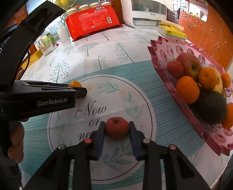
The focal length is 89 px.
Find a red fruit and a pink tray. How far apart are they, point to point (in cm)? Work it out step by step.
Red fruit: pixel (117, 128), depth ≈ 10.2 cm
Pink tray: pixel (163, 48), depth ≈ 14.3 cm
Offset across the image ≈ 17.0 cm
Depth offset = 14.3 − 10.2 = 4.1 cm
Distance = √(offset across the image² + depth offset²) = √(17.0² + 4.1²) = 17.5 cm
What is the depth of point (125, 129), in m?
0.104
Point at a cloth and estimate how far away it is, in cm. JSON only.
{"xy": [131, 69], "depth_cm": 19.1}
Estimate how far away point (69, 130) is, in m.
0.132
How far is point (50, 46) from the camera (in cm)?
32.7
